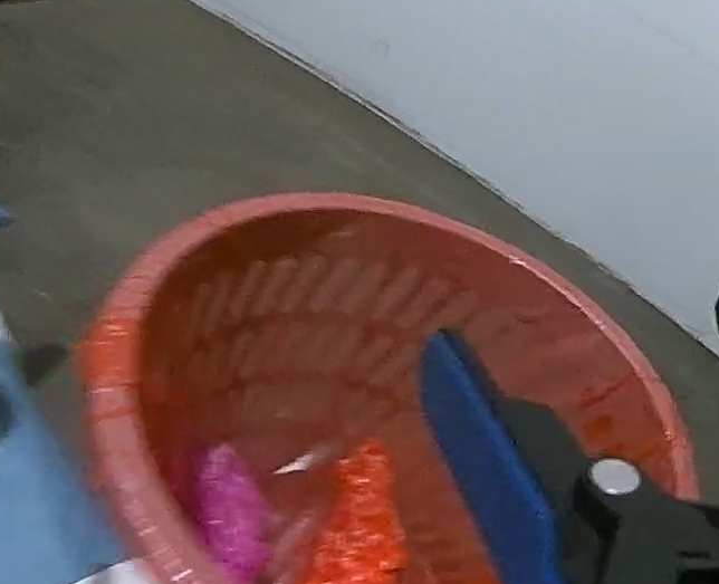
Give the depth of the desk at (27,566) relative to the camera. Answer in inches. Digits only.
6.7
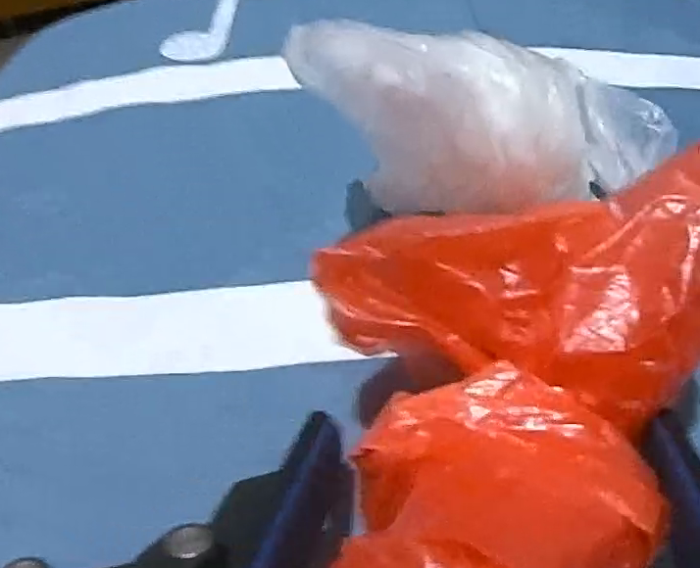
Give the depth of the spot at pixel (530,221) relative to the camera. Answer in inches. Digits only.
4.2
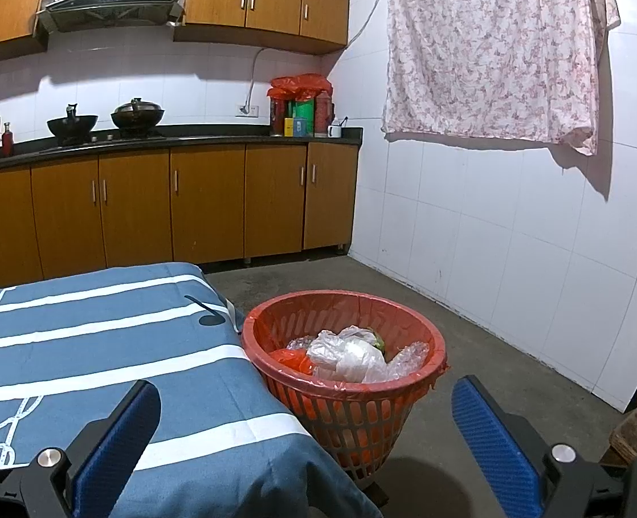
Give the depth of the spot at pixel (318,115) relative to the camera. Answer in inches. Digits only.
89.5
